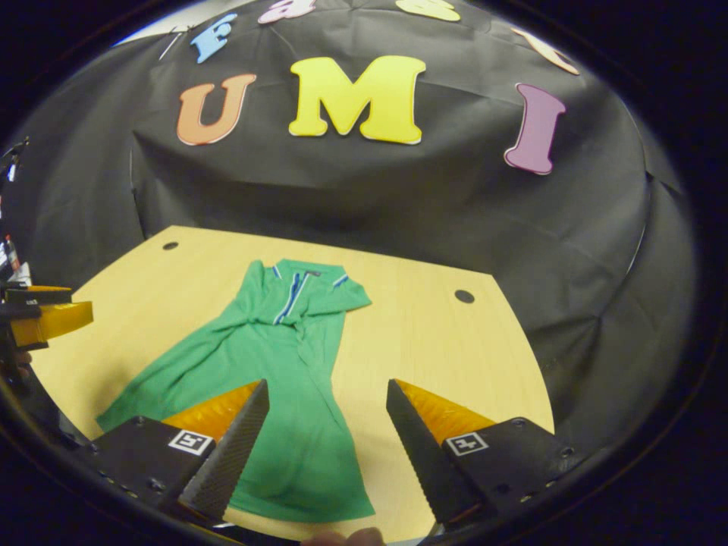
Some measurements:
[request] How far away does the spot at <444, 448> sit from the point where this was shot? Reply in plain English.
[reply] 6.6 cm from the camera.
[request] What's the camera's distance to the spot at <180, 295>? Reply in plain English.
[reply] Approximately 39.5 cm.
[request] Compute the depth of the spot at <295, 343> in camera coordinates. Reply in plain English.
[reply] Estimated at 36.3 cm.
